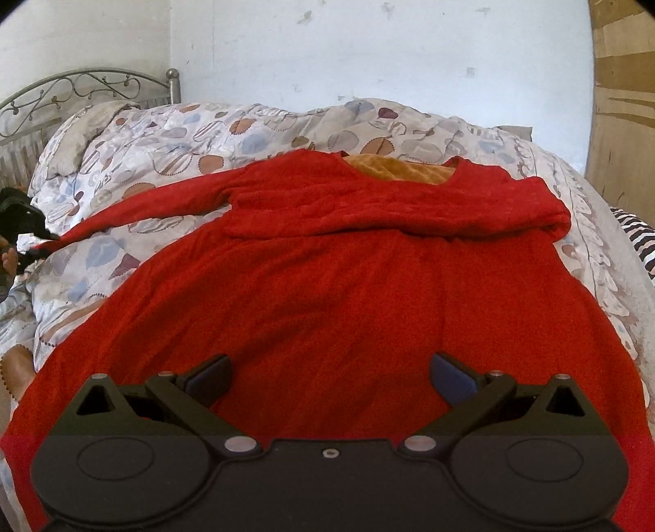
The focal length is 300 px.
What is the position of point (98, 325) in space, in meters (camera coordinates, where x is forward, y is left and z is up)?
(0.172, 0.168, -0.031)

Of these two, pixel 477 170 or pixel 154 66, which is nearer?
pixel 477 170

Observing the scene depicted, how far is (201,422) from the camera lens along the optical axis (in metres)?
0.063

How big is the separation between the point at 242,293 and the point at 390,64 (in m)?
1.344

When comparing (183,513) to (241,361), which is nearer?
(183,513)

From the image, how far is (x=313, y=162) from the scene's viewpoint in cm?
38.6

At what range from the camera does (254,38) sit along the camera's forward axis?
1174 millimetres

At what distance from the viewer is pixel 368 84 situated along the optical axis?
3.823 ft

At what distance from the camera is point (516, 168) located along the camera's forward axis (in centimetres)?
41.1

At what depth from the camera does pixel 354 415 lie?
118mm

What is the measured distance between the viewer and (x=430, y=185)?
0.329 metres

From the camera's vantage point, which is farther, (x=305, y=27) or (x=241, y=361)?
(x=305, y=27)

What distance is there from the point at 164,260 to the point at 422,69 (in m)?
1.321

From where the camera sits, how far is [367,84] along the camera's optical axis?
1.165m

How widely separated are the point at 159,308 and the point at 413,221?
0.667 ft

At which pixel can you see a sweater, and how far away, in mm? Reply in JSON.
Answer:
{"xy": [348, 286], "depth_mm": 185}

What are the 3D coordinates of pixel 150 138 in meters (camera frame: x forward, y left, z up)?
(0.567, 0.421, 0.337)

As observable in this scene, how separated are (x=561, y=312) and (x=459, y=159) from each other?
1.018ft

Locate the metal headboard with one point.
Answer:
(82, 85)
